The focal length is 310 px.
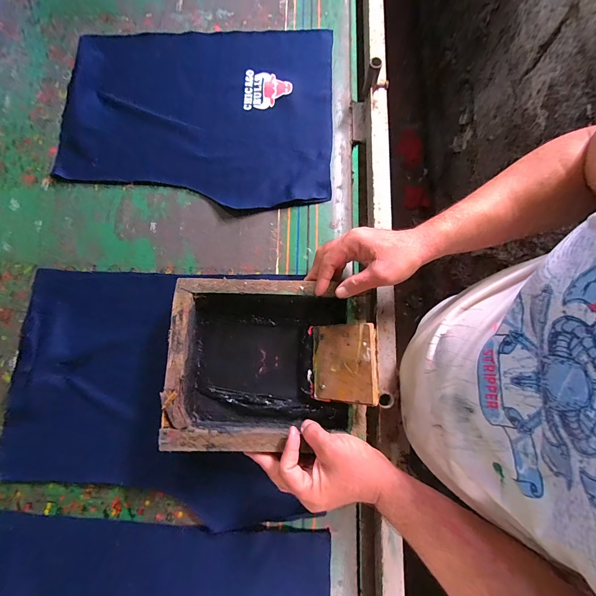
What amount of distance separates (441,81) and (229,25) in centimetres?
120.9

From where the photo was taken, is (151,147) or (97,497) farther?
(151,147)

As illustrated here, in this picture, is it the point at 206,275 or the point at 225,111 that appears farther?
the point at 225,111

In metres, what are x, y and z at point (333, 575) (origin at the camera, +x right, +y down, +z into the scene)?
(0.048, 0.371, 0.412)

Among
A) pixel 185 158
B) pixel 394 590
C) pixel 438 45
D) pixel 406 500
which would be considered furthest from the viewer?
pixel 438 45

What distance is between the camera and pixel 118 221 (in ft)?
1.711

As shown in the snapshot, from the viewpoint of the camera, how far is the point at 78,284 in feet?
1.624

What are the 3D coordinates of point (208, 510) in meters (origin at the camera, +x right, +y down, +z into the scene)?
(-0.125, 0.296, 0.430)

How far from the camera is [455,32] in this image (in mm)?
1191

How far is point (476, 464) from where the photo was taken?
311mm

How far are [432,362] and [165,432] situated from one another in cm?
34.7

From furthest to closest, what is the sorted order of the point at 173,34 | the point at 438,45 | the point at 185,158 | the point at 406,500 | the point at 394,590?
the point at 438,45 > the point at 173,34 > the point at 185,158 > the point at 394,590 > the point at 406,500

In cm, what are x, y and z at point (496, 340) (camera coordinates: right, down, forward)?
(19.7, 4.2, 30.5)

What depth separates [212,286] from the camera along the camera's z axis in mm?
438

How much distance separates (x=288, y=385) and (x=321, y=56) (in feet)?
1.922

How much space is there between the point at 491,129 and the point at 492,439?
1059 millimetres

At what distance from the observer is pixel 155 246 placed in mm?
511

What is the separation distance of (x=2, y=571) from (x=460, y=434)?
0.647 meters

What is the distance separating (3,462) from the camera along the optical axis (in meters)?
0.453

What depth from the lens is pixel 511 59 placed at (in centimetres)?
89.3

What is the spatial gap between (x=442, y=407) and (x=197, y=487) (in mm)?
351

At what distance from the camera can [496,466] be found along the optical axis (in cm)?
29.9

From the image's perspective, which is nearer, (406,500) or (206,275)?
(406,500)
